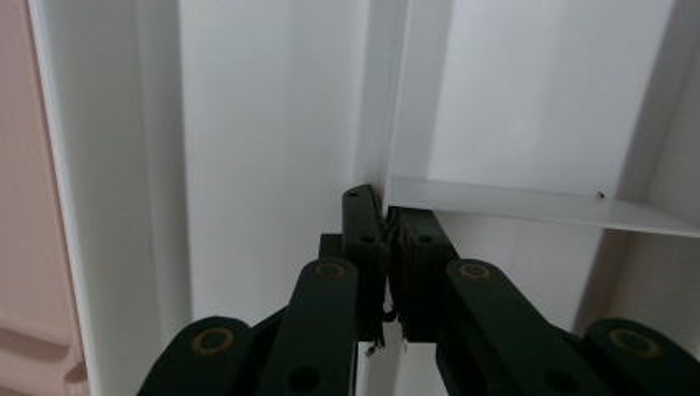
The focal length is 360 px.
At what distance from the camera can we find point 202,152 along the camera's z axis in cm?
15.0

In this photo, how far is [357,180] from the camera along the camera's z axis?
0.470 feet

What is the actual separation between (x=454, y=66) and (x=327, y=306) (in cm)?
9.7

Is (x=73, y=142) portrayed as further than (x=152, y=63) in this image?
Yes

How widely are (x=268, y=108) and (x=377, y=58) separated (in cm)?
4.6

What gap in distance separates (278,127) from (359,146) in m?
0.033

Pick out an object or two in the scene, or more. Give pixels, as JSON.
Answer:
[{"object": "thin white divider", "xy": [388, 99]}]

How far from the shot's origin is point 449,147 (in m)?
0.138

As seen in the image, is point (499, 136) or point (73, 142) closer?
point (499, 136)

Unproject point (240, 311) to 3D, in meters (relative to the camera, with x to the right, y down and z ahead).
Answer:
(-0.054, 0.055, 0.174)

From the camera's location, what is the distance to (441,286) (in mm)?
75

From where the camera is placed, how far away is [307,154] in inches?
5.64

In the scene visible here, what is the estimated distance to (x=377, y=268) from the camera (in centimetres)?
8.0

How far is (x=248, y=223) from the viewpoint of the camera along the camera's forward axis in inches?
6.34

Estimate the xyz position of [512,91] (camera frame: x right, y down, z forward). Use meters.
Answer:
(0.058, -0.038, 0.127)

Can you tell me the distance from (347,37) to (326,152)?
0.043 m

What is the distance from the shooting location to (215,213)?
0.161 metres

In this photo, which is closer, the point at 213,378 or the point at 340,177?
the point at 213,378
